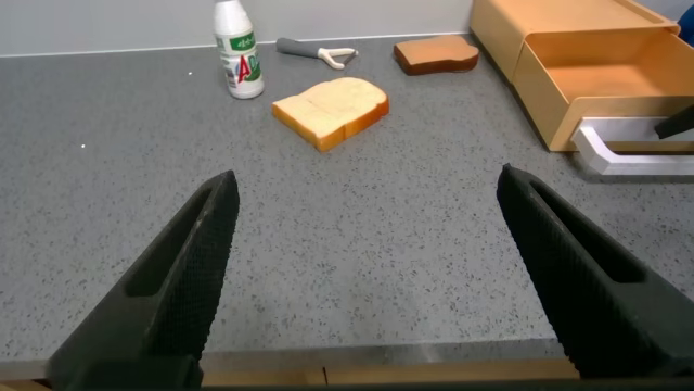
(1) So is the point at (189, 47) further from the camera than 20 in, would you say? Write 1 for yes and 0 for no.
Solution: 1
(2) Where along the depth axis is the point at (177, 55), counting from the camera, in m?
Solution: about 0.605 m
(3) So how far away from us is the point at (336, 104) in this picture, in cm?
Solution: about 44.0 cm
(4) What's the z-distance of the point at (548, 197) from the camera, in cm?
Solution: about 10.1 cm
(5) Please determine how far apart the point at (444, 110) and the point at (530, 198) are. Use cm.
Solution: about 38.7 cm
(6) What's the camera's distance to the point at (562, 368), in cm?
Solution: about 26.9 cm
